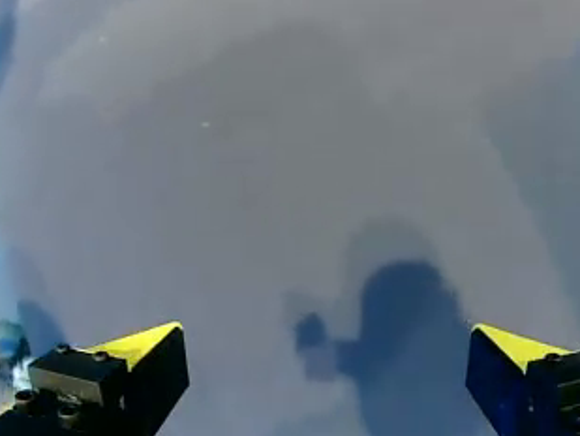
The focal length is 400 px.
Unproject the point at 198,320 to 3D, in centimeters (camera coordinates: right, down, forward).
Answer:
(-7.6, 8.4, 31.1)

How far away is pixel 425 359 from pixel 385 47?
0.246m

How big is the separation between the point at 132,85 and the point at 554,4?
0.405 m

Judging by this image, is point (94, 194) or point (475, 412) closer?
point (475, 412)

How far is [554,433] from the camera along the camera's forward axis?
59 millimetres

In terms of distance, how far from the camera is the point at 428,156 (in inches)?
10.95

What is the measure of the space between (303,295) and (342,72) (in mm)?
178

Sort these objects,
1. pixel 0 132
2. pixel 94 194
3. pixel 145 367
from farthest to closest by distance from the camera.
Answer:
pixel 0 132 > pixel 94 194 > pixel 145 367

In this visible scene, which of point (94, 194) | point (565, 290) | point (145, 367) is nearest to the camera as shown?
point (145, 367)

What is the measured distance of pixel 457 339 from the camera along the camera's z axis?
0.264m

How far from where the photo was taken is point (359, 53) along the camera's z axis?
0.974ft

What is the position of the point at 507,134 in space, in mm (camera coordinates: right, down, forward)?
(166, -62, 264)

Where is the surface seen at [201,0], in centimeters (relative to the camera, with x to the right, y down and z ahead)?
(-9.1, -20.9, 33.8)

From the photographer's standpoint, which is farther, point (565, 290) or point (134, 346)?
point (565, 290)

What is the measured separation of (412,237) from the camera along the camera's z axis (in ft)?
0.910

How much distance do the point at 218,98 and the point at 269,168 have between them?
78mm

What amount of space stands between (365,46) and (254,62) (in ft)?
0.311

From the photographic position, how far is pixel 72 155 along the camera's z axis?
358 mm

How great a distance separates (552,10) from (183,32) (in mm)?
346

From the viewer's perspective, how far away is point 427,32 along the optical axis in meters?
0.285

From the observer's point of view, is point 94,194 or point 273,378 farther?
point 94,194

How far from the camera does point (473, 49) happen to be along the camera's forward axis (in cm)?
27.4

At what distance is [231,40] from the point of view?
32.5 cm
